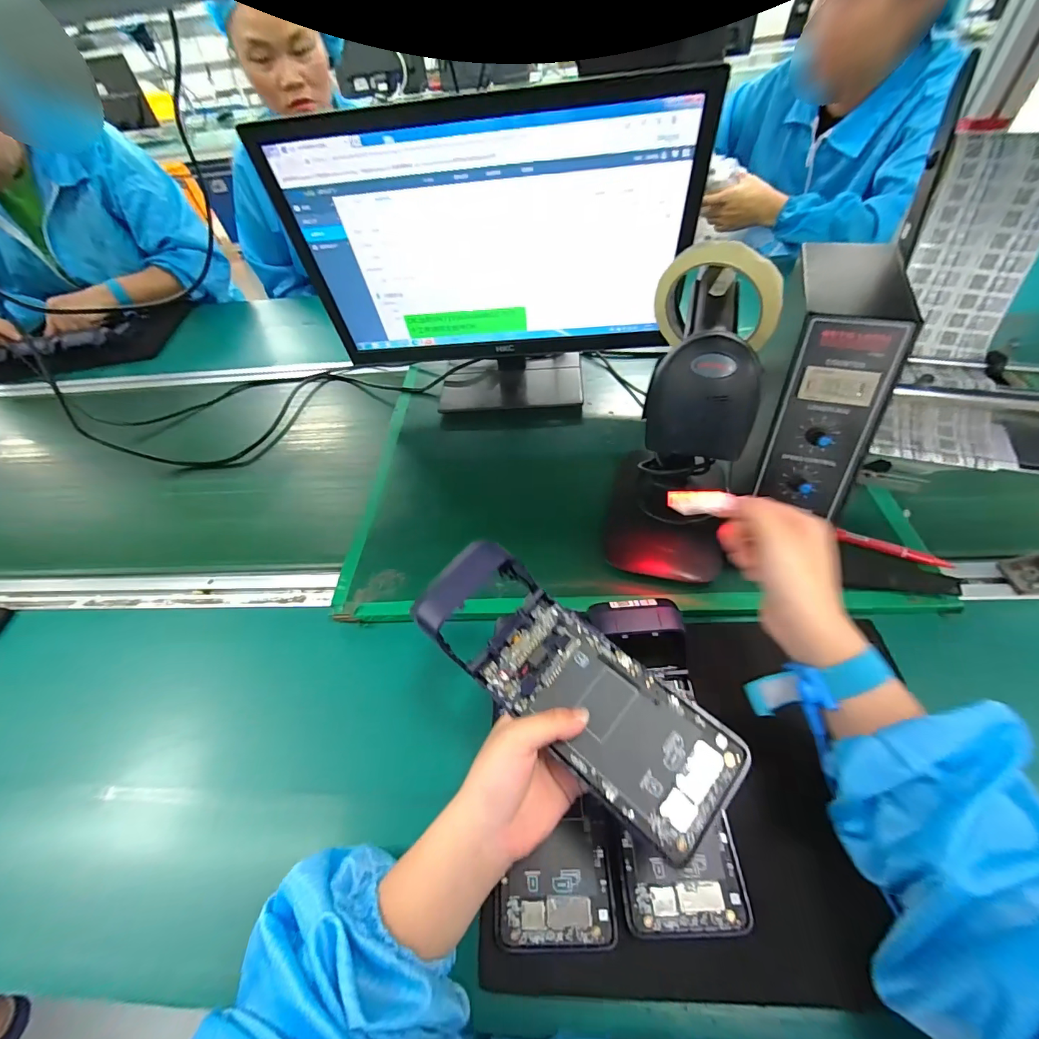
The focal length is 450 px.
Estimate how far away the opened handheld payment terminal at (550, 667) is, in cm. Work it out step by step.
Endpoints: (431, 581), (721, 811)
Real size ~ 24.0 cm
Size in pixels = sqrt((721 - 431)**2 + (811 - 581)**2) = 370 px
Distance = focal length * real size / size in pixels = 450 * 24.0 / 370 = 29.2 cm
